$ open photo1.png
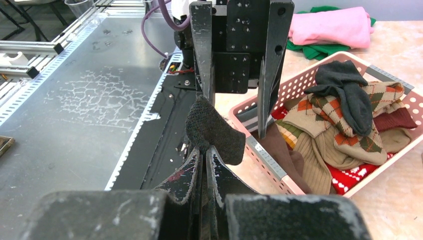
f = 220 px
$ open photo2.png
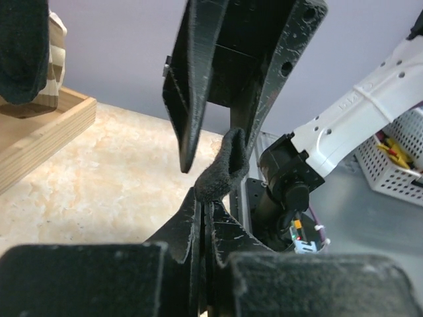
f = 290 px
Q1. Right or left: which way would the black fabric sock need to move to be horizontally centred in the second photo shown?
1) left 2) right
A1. 2

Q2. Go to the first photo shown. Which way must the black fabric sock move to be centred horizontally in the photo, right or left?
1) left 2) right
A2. 1

